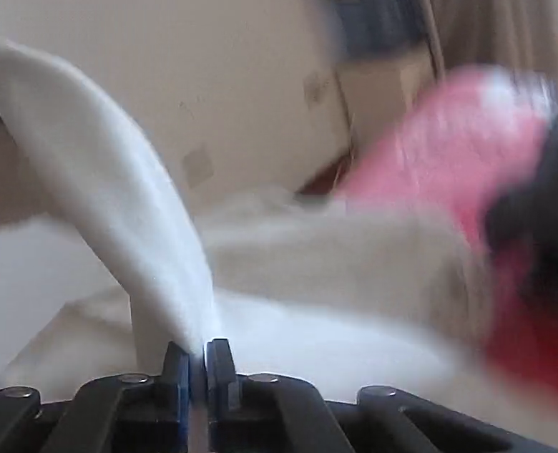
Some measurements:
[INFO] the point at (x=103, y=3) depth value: 1134 mm
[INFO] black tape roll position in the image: No black tape roll in this image
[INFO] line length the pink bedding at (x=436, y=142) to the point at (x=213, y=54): 870 mm
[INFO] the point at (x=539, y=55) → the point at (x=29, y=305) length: 1666 mm
